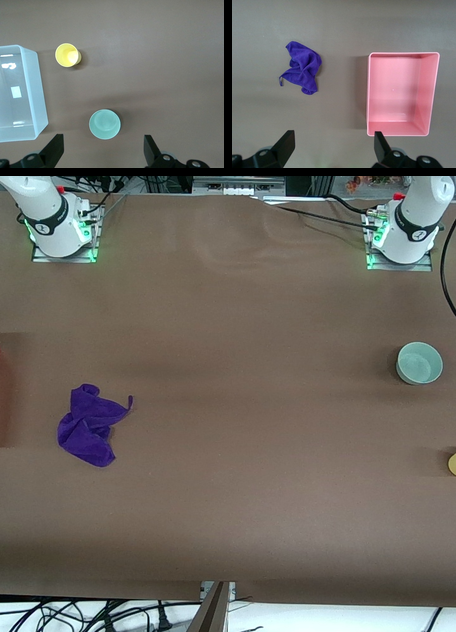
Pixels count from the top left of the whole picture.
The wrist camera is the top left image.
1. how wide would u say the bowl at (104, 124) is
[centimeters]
12.7 cm.
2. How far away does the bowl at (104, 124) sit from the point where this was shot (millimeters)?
570 mm.
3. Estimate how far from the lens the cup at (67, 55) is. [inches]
20.6 in.
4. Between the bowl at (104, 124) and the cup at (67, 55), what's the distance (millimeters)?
317 mm.
